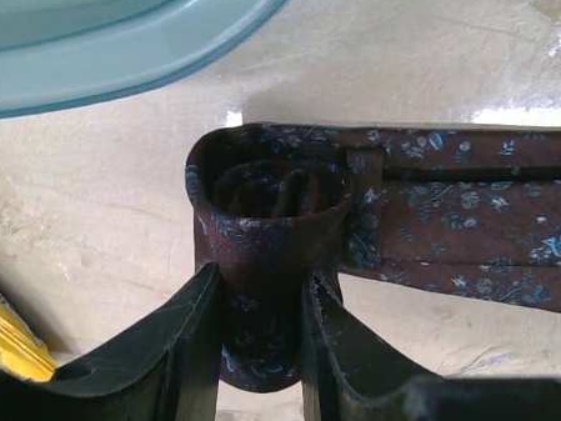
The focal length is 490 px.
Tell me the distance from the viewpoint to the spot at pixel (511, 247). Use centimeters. 16.8 centimeters
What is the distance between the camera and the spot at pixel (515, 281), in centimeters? 17.5 centimeters
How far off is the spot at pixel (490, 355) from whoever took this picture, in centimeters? 20.8 centimeters
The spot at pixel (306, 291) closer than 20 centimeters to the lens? Yes
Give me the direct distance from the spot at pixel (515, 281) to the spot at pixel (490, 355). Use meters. 0.050 meters
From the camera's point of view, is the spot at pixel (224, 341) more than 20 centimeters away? No
